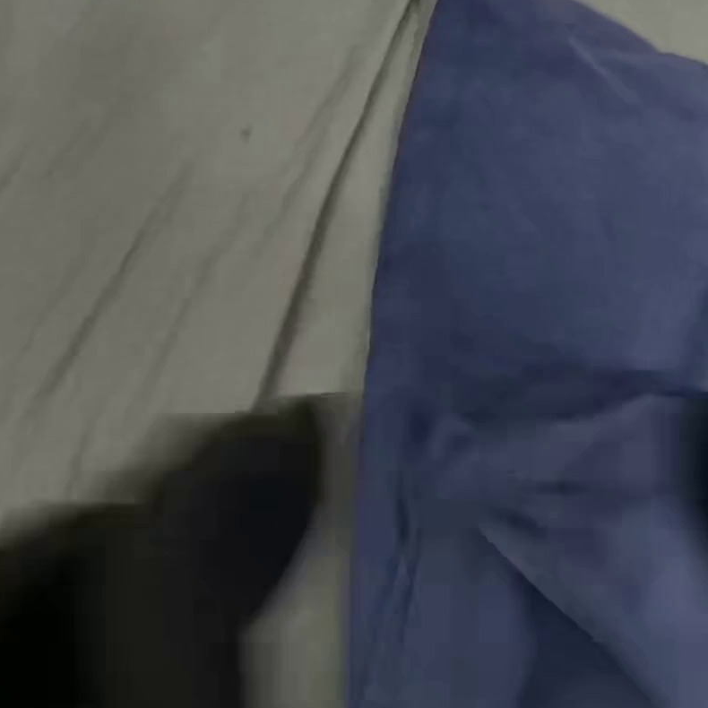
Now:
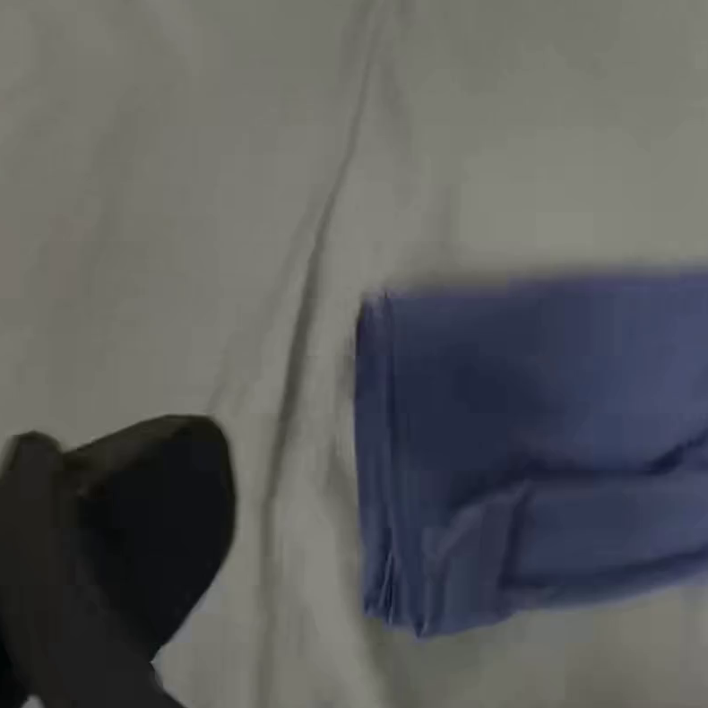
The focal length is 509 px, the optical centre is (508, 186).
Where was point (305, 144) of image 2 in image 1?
[183, 336]
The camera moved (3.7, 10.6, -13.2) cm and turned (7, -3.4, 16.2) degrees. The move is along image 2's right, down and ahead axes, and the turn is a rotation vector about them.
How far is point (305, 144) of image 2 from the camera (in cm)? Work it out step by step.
In image 1: (183, 336)
Lens distortion: too large to triangulate
Estimated depth ≈ 25.6 cm
